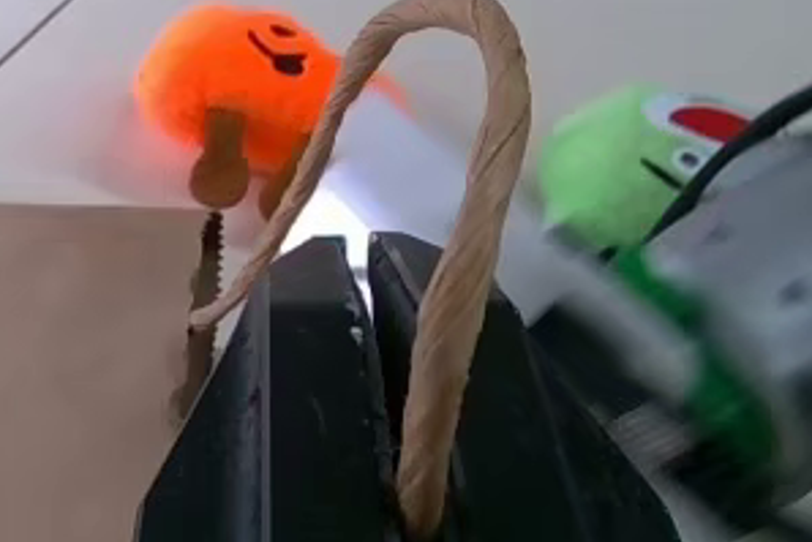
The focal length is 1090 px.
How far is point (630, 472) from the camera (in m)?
0.06
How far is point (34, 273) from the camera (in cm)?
29.1
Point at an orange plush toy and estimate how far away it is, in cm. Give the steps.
Position in the image: (232, 80)
Endpoints: (189, 179), (267, 12)
Span in the image = sqrt((267 - 189)^2 + (179 - 12)^2) = 184 px
Physical span ≈ 6.2 cm
Depth = focal length * physical span / span in the image = 1090 * 6.2 / 184 = 36.7 cm
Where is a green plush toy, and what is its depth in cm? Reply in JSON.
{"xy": [625, 153], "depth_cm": 31.7}
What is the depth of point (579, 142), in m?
0.33
